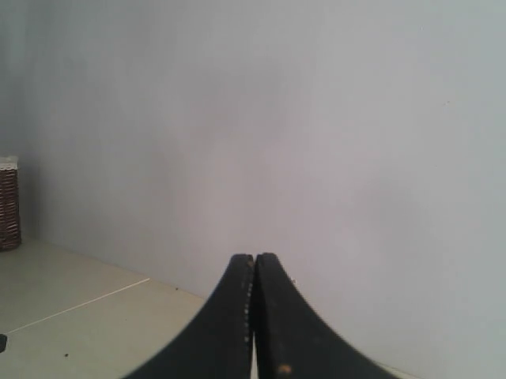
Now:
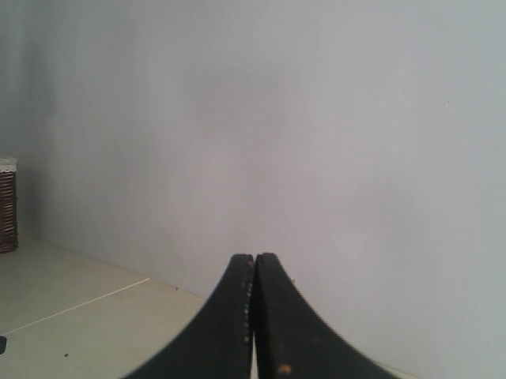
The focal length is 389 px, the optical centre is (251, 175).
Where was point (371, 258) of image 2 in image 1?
[371, 259]
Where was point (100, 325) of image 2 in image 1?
[100, 325]
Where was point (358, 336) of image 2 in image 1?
[358, 337]
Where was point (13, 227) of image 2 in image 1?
[14, 226]
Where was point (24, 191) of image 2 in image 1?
[24, 190]
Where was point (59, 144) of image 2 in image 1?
[59, 143]
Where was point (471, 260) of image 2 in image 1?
[471, 261]
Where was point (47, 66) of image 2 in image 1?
[47, 66]
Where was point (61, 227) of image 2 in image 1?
[61, 227]
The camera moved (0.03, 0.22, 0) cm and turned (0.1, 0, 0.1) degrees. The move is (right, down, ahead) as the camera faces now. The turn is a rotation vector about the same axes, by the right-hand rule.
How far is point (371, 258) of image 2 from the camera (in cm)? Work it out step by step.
Match in image 1: (371, 259)
Lens distortion: small
With the camera's turn undone = (371, 259) rotated by (-0.1, 0, -0.1) degrees = (371, 260)
Parallax in y = 260 - 258 = 2 px, too small to triangulate
Estimated depth ≈ 77.7 cm
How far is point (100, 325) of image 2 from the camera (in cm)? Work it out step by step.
Match in image 1: (100, 325)
Lens distortion: small
With the camera's turn undone = (100, 325) rotated by (-0.1, 0, -0.1) degrees = (100, 326)
Parallax in y = 326 - 325 = 1 px, too small to triangulate
Estimated depth ≈ 88.9 cm
